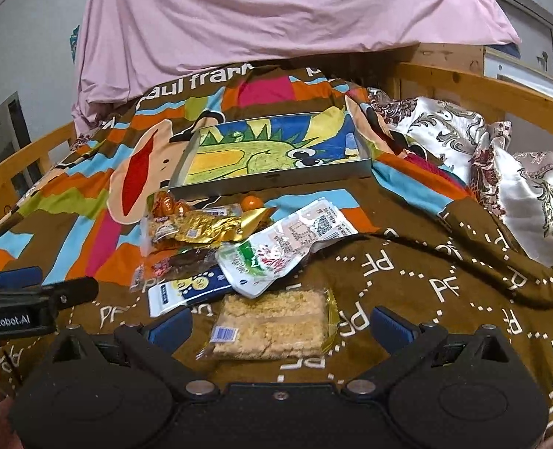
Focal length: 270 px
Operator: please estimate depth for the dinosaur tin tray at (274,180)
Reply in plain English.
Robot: Roughly 431 mm from the viewpoint.
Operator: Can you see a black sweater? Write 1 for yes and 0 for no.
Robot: 0
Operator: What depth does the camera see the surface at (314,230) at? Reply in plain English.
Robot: Depth: 310 mm.
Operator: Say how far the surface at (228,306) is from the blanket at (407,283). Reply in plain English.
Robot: Roughly 162 mm.
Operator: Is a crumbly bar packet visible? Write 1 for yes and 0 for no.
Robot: 1
